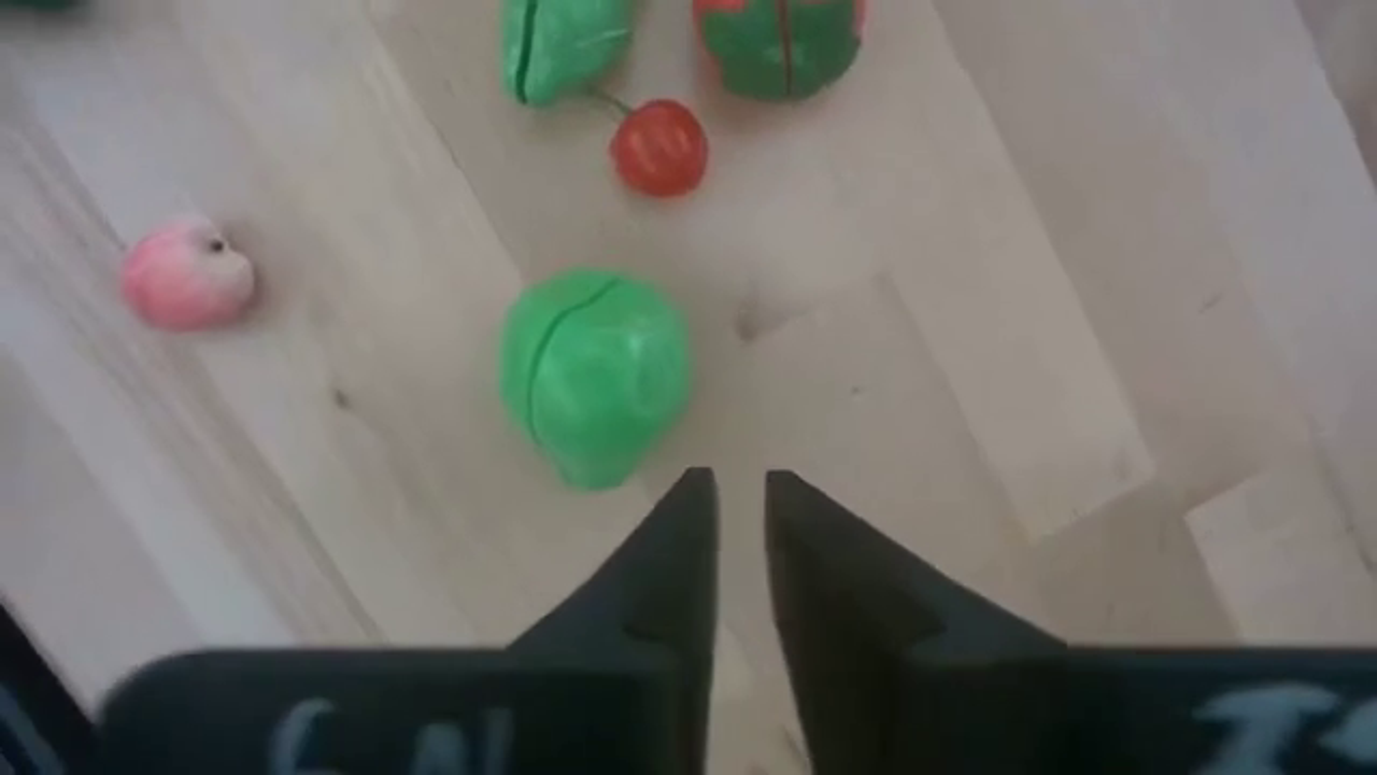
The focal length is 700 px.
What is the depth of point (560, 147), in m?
0.202
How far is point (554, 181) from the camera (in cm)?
20.3
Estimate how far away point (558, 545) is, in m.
0.216
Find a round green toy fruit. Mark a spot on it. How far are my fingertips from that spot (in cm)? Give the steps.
Where the fingertips would meet: pixel (754, 501), depth ≈ 10.9 cm
Round green toy fruit: pixel (594, 334), depth ≈ 16.5 cm
Forward = object depth - fingertip depth = 16.5 - 10.9 = 5.6 cm
Right of the fingertips ≈ -3.2 cm
Down from the fingertips ≈ -3.0 cm
Distance = √(forward² + right² + down²) = √(5.6² + (-3.2)² + (-3.0)²) = 7.1 cm
